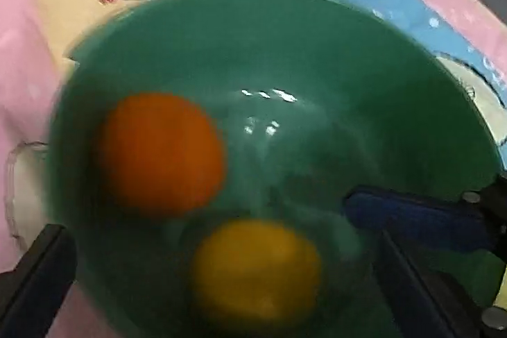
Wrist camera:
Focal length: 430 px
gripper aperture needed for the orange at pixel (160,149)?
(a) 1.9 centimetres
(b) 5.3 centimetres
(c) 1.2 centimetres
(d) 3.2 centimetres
(b) 5.3 centimetres
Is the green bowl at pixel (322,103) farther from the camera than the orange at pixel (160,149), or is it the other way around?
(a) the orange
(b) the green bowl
(b) the green bowl
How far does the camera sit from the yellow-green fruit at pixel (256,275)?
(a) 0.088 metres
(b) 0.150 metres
(b) 0.150 metres
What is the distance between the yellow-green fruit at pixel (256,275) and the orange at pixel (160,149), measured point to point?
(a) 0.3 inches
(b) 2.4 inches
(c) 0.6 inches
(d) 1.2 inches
(b) 2.4 inches
